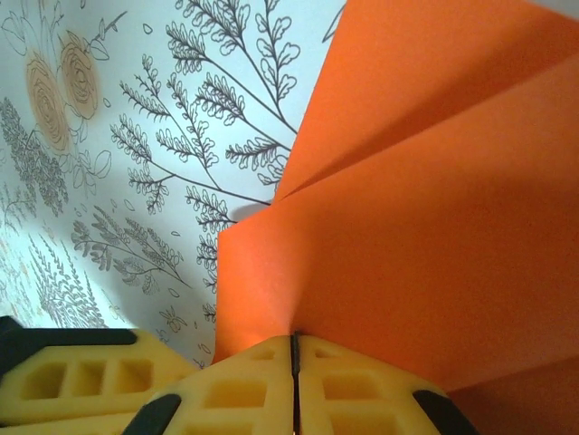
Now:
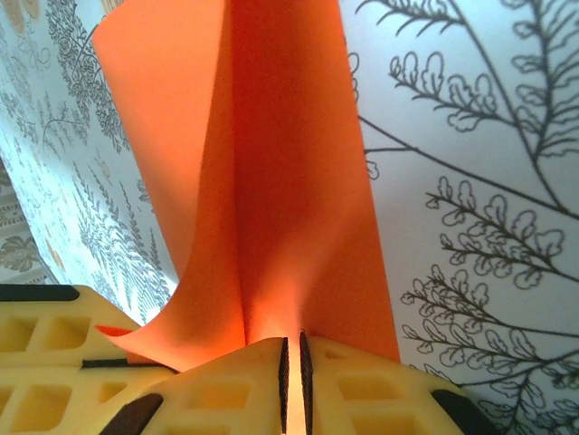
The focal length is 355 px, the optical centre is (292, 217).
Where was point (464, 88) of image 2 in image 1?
[179, 142]
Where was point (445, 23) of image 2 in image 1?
[165, 115]
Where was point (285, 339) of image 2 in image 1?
moved
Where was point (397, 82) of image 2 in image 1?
[160, 143]
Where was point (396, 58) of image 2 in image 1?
[157, 132]
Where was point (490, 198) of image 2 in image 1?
[202, 191]
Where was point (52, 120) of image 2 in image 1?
[10, 203]
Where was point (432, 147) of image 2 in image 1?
[179, 172]
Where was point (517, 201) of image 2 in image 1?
[209, 190]
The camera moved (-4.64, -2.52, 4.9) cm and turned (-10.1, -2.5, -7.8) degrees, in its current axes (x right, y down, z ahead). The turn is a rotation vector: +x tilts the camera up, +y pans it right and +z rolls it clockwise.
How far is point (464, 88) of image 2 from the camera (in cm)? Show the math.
Match in image 1: (179, 142)
Lens distortion: small
Without the rotation = (179, 142) rotated by (10.1, 2.5, 7.8) degrees = (206, 60)
Shift in x = 206 - 464 = -258 px
Pixels from centre = 206 - 292 = -86 px
Depth = (focal length · move right - pixels from centre · move ahead) / shift = (355 · (-4.64) - (-86) · 4.9) / (-258) = (-1647.2 - (-421.4)) / (-258) = -1225.8 / (-258) = 4.8 cm
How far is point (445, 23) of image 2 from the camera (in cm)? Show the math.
Match in image 1: (165, 115)
Lens distortion: small
Without the rotation = (165, 115) rotated by (10.1, 2.5, 7.8) degrees = (194, 28)
Shift in x = 194 - 445 = -251 px
Pixels from centre = 194 - 292 = -98 px
Depth = (focal length · move right - pixels from centre · move ahead) / shift = (355 · (-4.64) - (-98) · 4.9) / (-251) = (-1647.2 - (-480.2)) / (-251) = -1167 / (-251) = 4.6 cm
